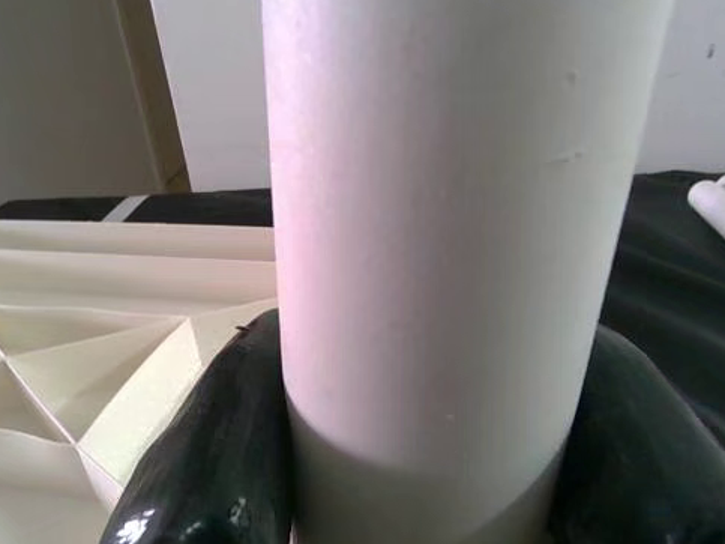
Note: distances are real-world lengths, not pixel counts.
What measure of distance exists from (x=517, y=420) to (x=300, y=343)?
0.077 ft

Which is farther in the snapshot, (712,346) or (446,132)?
(712,346)

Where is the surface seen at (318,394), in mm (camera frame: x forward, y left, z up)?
(63, 5, -13)

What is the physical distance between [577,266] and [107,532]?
5.3cm

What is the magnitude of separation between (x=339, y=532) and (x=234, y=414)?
19mm

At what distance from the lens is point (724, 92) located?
20.32 inches

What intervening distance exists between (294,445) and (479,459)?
0.022 meters

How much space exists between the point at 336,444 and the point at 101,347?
292 millimetres

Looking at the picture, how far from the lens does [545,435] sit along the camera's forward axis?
64 millimetres

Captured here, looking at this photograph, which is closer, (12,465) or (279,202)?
(279,202)

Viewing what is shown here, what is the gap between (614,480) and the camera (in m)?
0.061

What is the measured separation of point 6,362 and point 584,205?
1.034ft

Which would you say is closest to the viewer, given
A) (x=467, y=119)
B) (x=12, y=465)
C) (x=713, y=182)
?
(x=467, y=119)

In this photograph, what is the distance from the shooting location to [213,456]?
0.060 m

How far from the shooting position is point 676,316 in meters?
0.335

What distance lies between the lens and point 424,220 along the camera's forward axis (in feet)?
0.176

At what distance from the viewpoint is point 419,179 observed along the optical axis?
0.053 metres

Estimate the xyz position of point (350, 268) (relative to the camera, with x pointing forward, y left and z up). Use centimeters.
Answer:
(5.7, 0.1, 0.0)

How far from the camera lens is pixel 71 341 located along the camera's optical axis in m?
0.345

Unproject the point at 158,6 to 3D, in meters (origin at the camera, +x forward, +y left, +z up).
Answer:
(0.586, 0.200, 0.259)

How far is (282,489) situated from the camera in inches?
2.61

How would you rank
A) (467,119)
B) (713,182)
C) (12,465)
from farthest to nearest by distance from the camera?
(713,182) → (12,465) → (467,119)
